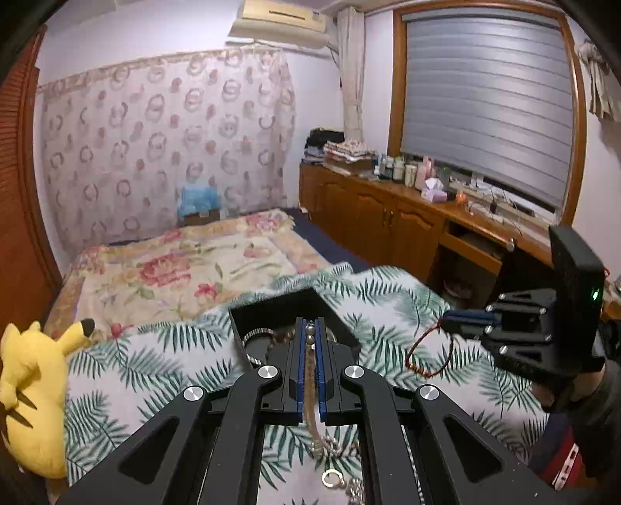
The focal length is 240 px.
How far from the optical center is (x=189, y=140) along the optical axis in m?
1.621

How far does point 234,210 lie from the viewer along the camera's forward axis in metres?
2.066

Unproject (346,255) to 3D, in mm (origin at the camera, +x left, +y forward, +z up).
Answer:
(-173, 1153, -13)

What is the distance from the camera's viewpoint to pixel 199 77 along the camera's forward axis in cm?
139.9

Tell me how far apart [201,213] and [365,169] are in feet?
4.395

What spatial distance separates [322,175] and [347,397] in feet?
6.742

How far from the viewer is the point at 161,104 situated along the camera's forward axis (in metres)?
1.340

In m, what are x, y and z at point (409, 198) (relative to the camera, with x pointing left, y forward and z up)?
(-0.586, 1.324, 0.328)

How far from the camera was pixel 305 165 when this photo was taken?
218.5 centimetres

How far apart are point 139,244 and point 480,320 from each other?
1461 millimetres

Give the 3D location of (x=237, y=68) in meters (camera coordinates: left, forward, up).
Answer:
(0.605, 1.508, 1.555)

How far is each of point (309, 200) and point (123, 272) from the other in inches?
68.19

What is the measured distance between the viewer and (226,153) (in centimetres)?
183.2

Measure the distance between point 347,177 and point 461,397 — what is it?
1.684 metres

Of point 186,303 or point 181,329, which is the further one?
point 186,303

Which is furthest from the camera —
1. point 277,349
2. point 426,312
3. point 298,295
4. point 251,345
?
point 426,312

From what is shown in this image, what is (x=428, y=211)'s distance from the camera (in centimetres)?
122.5

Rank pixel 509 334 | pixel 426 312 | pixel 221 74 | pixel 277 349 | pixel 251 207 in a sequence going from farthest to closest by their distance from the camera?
pixel 251 207, pixel 221 74, pixel 426 312, pixel 509 334, pixel 277 349

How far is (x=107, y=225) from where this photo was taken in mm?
1454

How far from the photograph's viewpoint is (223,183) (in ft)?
6.321

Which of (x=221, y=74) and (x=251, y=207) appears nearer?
(x=221, y=74)

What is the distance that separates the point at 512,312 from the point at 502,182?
1.533 m

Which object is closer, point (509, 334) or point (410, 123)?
point (509, 334)
